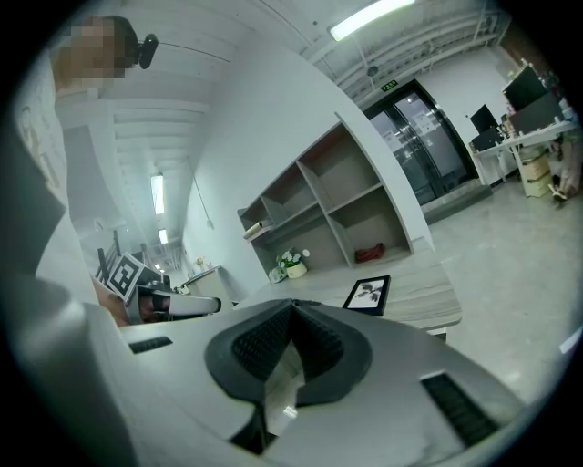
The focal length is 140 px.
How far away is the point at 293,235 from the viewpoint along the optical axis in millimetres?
904

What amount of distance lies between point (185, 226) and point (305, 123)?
3750 mm

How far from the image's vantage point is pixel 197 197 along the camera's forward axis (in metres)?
1.919

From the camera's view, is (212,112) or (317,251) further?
(212,112)

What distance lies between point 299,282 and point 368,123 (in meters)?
0.875

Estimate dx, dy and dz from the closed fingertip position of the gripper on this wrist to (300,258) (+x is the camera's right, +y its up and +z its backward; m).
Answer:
(0.070, -0.140, -0.817)

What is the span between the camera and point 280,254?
3.385 ft

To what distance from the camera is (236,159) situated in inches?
42.91

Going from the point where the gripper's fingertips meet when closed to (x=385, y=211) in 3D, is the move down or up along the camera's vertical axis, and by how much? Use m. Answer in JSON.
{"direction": "up", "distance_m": 0.138}

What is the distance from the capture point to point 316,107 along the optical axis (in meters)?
0.574

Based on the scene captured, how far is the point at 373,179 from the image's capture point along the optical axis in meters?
0.528

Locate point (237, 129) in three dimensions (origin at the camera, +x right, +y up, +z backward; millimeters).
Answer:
(-468, 876, -996)

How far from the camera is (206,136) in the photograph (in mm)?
1369

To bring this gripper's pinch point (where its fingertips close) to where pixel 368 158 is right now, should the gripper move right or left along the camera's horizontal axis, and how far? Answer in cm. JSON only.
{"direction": "right", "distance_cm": 28.4}

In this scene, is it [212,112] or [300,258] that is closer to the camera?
[300,258]

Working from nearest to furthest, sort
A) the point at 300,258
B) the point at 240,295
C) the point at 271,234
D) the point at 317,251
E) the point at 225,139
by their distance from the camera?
1. the point at 317,251
2. the point at 300,258
3. the point at 271,234
4. the point at 225,139
5. the point at 240,295

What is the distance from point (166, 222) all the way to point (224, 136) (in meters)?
3.311

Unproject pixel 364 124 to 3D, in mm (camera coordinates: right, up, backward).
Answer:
(328, 471, -477)

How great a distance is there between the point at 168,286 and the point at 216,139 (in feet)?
5.335

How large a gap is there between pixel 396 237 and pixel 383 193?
0.678 ft

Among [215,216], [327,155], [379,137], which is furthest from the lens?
[215,216]

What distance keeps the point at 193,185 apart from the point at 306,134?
2.126 metres

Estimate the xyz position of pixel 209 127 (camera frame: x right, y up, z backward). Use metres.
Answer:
(-0.998, 1.257, -1.290)

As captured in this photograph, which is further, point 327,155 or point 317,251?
point 317,251

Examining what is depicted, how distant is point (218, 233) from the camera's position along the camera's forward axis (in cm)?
170.8

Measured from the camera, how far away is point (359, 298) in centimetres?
34.2

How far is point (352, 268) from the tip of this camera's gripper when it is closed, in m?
0.557
